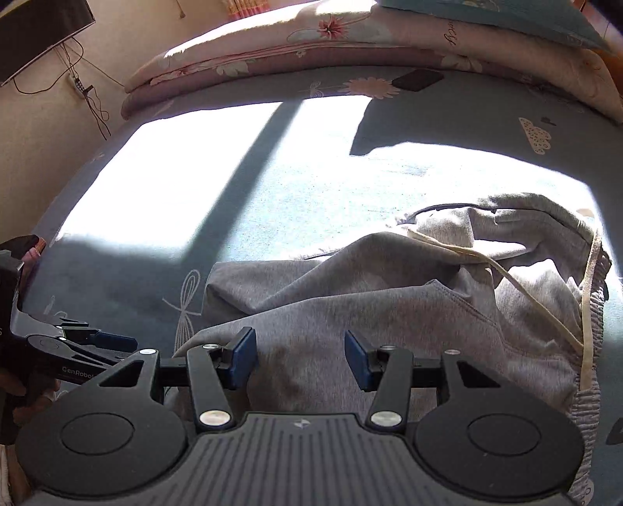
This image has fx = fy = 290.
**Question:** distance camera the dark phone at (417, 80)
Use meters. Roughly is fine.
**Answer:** 0.58

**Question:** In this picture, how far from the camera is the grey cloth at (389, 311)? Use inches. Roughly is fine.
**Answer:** 9

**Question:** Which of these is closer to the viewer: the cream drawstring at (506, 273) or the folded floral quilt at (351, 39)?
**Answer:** cream drawstring

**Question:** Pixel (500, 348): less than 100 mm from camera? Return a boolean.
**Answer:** False

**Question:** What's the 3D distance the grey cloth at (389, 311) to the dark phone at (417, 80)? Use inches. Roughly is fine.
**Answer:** 25

